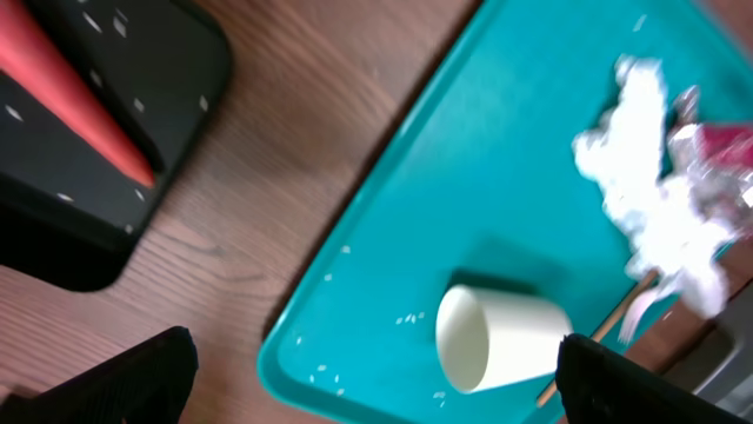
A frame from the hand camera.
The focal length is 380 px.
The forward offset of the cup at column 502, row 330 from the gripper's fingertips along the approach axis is 12.9 cm.
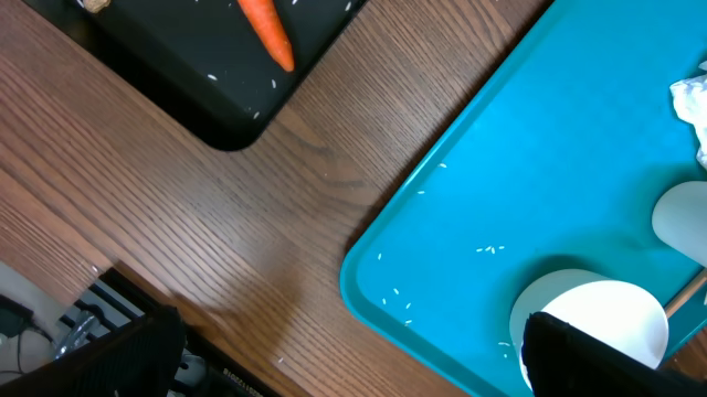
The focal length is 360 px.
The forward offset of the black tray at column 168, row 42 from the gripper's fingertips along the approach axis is 21.2 cm.
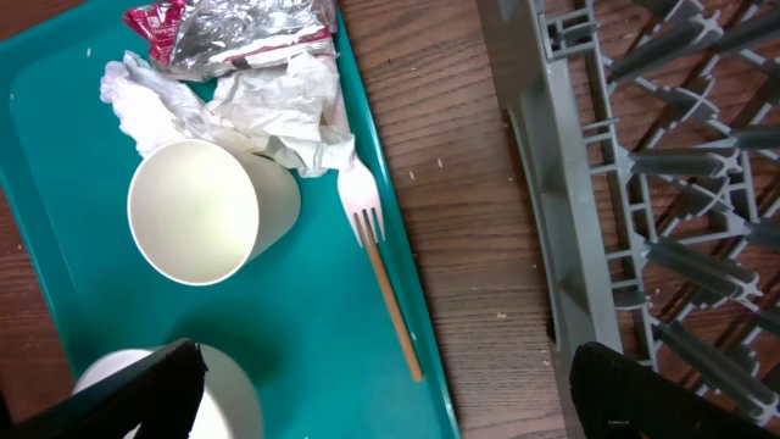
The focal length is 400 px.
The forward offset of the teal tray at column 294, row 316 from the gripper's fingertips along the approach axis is 16.5 cm.
